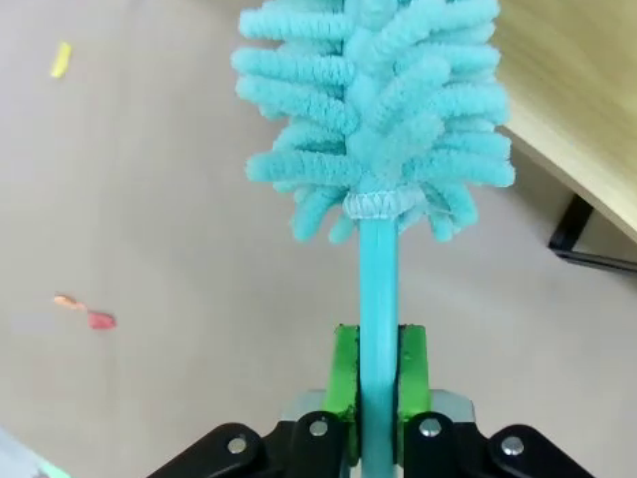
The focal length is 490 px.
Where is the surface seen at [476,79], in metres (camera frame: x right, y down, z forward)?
(0.037, -0.038, 0.109)

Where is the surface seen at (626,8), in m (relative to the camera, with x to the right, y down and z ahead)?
(0.163, -0.124, 0.207)

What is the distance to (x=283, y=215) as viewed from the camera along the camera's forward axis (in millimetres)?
368

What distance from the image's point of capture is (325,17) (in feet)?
0.35

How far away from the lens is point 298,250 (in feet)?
1.22

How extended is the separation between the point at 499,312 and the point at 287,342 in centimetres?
17.3

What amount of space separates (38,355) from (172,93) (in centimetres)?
24.7

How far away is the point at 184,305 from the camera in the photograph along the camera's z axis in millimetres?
372

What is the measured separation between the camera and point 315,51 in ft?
0.37

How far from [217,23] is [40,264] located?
0.788 ft

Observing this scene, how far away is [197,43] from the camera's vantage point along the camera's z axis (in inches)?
13.96

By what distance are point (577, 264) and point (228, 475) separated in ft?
1.11

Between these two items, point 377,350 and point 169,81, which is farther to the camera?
point 169,81

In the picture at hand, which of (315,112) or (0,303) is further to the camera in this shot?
(0,303)

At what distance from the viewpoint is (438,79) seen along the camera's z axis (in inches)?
3.90

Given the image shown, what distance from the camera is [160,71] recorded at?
1.166ft

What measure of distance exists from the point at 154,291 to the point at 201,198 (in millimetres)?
81

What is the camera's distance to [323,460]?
0.299 ft

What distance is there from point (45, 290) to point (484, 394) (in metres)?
0.38

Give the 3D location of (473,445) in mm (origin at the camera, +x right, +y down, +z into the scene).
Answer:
(33, 45, 96)

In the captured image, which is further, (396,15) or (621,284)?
(621,284)
